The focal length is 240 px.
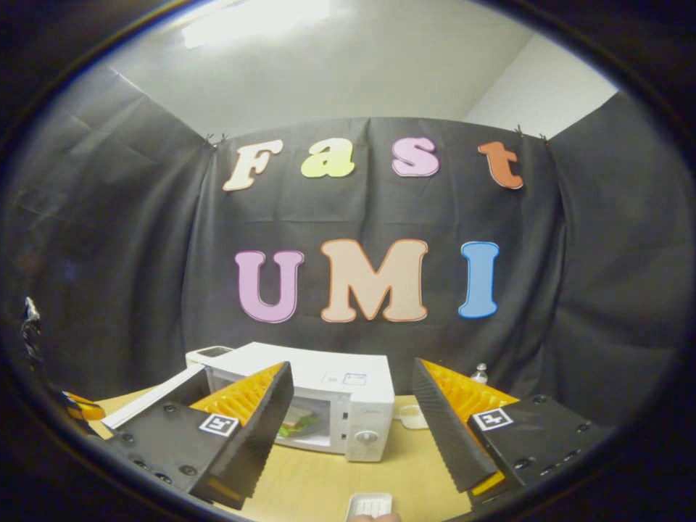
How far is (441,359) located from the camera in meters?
0.712

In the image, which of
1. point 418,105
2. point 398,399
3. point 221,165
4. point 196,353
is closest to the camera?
point 196,353

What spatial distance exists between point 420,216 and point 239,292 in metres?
0.750

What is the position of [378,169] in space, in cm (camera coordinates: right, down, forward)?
(12.0, -40.9, 84.3)

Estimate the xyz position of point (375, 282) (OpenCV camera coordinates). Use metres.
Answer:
(0.094, 0.081, 0.773)

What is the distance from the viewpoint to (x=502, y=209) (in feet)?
2.463

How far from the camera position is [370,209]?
82.0 centimetres

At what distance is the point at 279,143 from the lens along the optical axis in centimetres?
91.3

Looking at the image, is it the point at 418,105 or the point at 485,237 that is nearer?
the point at 485,237

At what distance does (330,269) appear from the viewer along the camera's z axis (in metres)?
0.799

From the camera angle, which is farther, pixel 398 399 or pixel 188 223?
pixel 188 223

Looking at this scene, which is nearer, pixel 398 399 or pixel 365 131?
pixel 398 399

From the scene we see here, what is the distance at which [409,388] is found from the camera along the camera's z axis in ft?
2.317

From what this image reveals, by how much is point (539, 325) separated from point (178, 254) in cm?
155.7

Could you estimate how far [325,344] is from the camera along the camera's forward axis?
0.764 m

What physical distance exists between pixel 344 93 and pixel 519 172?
5.294 ft

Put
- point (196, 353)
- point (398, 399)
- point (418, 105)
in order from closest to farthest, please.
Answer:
point (196, 353) < point (398, 399) < point (418, 105)

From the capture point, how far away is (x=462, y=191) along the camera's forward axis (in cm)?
78.3

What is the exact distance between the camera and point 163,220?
750 millimetres

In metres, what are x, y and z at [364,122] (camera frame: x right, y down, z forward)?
(0.074, -0.730, 0.896)

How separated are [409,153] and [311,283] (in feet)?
2.313

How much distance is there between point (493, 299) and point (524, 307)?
157 mm

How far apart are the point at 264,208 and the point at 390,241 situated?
0.511 meters
